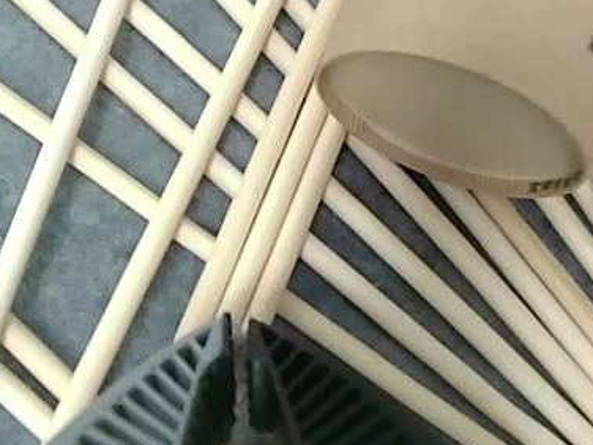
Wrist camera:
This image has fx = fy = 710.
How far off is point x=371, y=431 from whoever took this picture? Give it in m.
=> 0.095
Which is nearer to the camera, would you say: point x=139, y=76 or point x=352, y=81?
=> point x=352, y=81
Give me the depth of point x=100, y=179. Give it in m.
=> 0.151
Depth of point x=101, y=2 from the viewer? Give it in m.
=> 0.162
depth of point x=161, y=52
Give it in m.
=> 0.164
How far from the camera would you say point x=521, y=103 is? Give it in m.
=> 0.113
